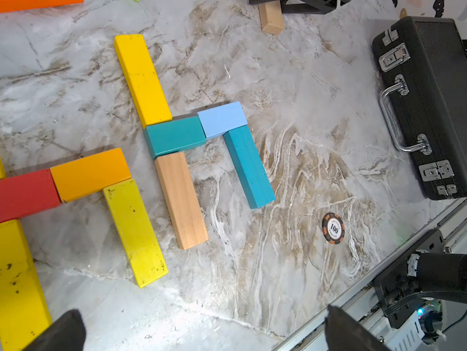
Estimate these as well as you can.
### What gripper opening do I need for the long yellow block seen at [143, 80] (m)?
0.032

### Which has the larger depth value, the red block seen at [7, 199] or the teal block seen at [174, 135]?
teal block

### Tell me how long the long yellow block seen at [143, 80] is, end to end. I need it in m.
0.091

